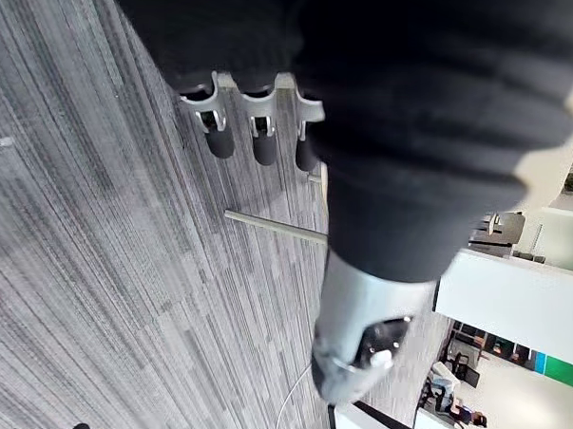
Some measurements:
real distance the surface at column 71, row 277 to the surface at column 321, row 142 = 0.691 meters
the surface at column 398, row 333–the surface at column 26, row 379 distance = 0.777 meters
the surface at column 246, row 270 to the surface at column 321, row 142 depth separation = 0.883 meters
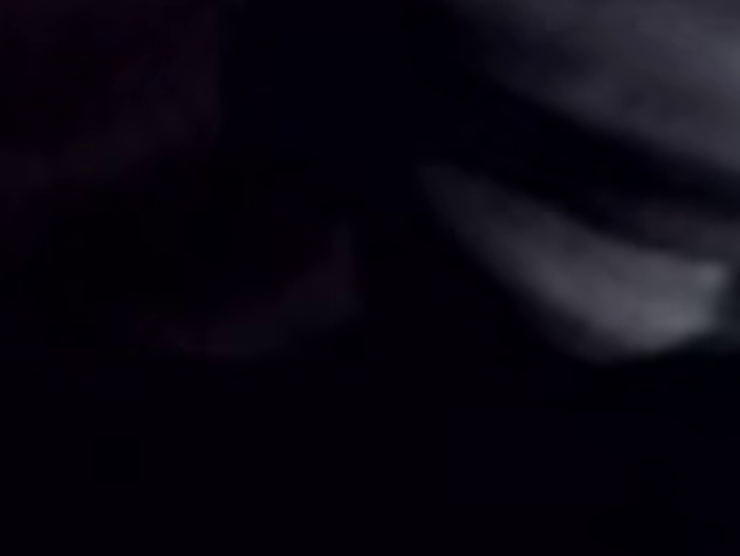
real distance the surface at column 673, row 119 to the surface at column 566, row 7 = 0.011 meters
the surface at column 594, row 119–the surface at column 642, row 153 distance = 0.004 meters
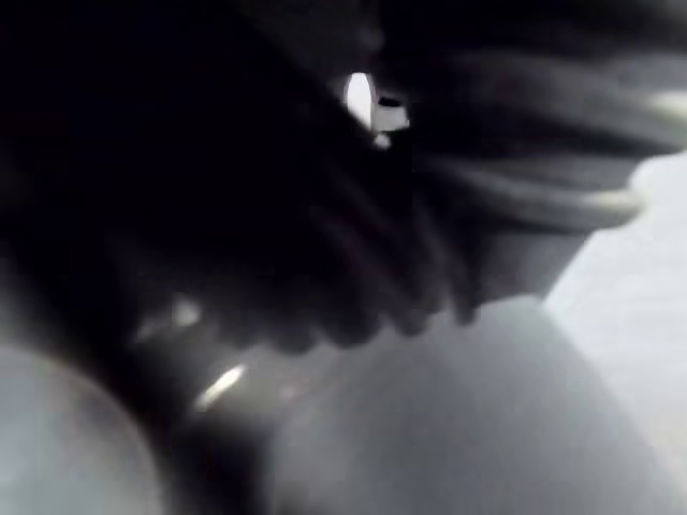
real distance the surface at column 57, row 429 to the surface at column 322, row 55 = 0.112 meters
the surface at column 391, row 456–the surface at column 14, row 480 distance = 0.094 meters
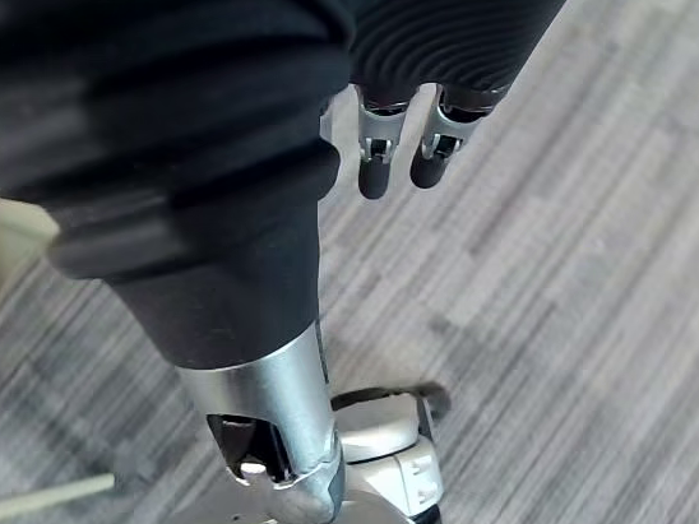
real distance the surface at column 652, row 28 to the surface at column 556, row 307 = 0.502 meters
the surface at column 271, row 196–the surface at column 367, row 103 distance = 0.080 meters
